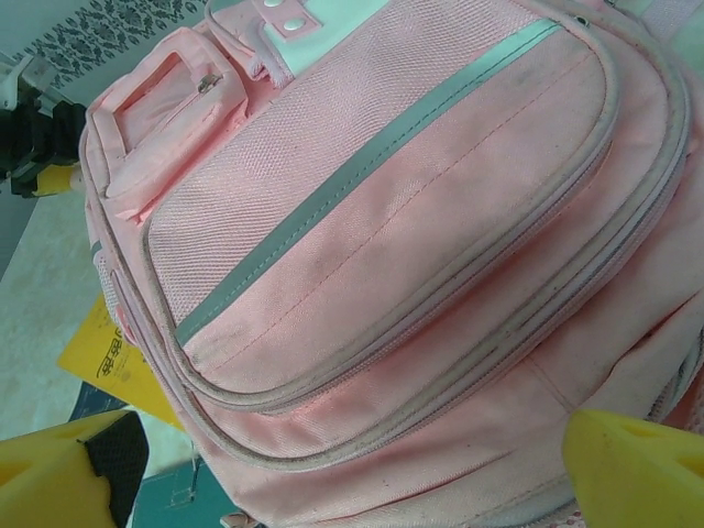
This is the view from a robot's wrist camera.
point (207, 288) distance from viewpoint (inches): 8
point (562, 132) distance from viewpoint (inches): 6
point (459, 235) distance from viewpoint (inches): 6
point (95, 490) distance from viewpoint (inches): 3
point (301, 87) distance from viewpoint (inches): 9
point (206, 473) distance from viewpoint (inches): 11
